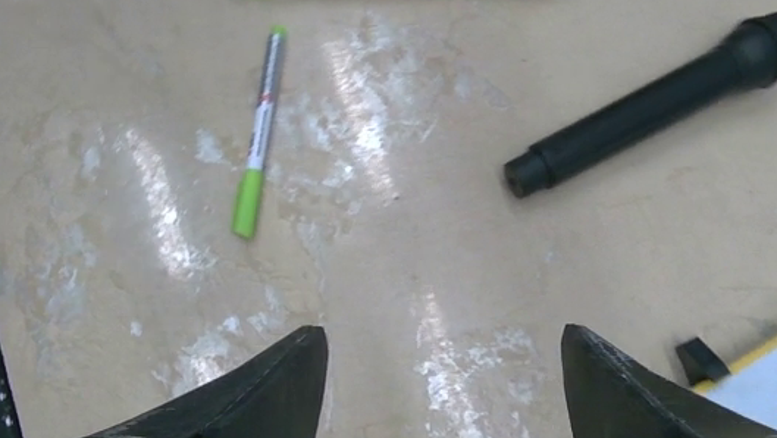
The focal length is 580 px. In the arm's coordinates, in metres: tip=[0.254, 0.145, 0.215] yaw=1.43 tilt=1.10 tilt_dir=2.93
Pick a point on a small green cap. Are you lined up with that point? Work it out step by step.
Small green cap: pixel (251, 185)
Spot straight below the gripper: (398, 373)
Gap right in the picture ≈ -0.093 m
Gap up in the picture ≈ 0.112 m
Picture right, in the arm's axes = (cos(yaw), sin(yaw)) = (cos(1.43), sin(1.43)) = (0.140, 0.990)
Picture up, in the arm's axes = (-sin(yaw), cos(yaw)) = (-0.990, 0.140)
Move = gap right × picture right + gap up × picture up = -0.093 × (0.140, 0.990) + 0.112 × (-0.990, 0.140) = (-0.124, -0.076) m
Goal = tip + move = (0.254, 0.145) + (-0.124, -0.076) = (0.130, 0.069) m
Distance to move = √((-0.124)² + (-0.076)²) = 0.145 m
Lined up (within 0.02 m)? 0.145 ≥ 0.02, so no
